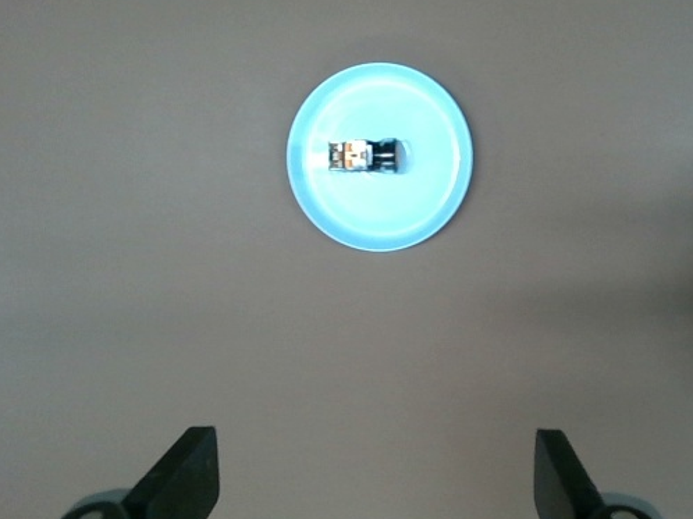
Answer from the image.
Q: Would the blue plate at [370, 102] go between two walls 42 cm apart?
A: yes
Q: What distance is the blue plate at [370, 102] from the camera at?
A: 54.1 cm
